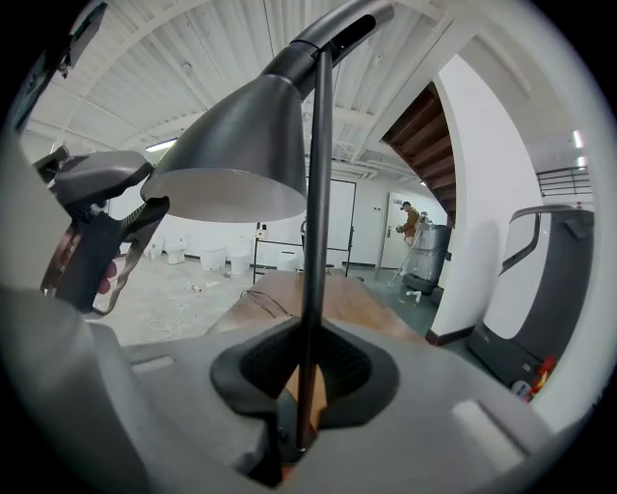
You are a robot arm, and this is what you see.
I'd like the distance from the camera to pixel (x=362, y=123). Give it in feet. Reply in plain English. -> The z-distance from the camera to pixel (x=362, y=123) is 5.7 feet.
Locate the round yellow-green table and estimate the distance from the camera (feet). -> I can't find the round yellow-green table in this picture.
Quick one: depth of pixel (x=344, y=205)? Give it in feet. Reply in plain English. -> The scene depth at pixel (x=344, y=205) is 6.0 feet.
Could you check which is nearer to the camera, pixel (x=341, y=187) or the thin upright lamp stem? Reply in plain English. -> Of pixel (x=341, y=187) and the thin upright lamp stem, nearest the camera position is the thin upright lamp stem.
